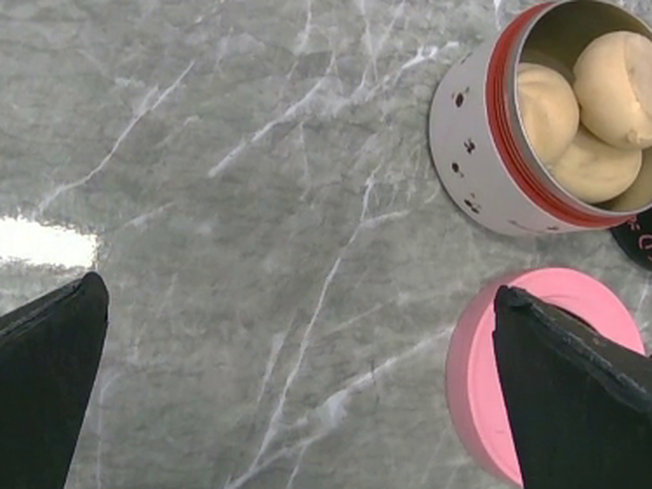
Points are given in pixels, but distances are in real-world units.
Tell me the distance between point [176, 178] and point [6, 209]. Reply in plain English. As the crow flies, point [176, 178] to point [6, 209] is 3.0 in.
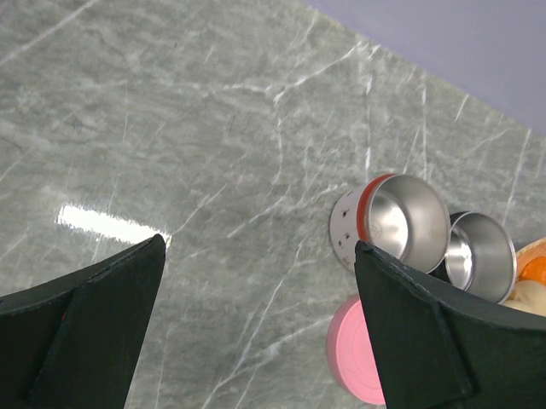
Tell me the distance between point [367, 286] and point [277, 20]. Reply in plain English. As the crow flies, point [367, 286] to point [277, 20] is 16.2 in.
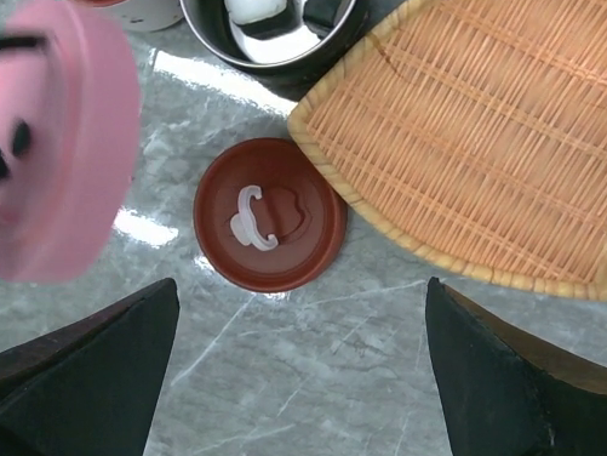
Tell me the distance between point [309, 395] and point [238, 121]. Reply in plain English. As the crow flies, point [309, 395] to point [238, 121] is 8.6 in.
